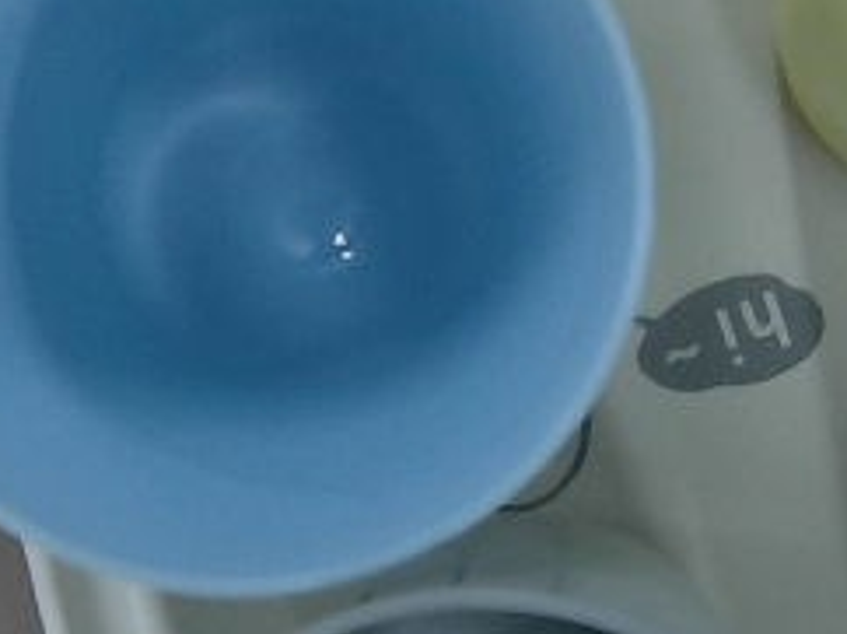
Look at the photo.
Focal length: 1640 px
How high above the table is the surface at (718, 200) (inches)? Its height is 0.0 in.
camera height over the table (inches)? It's 9.4 in up.
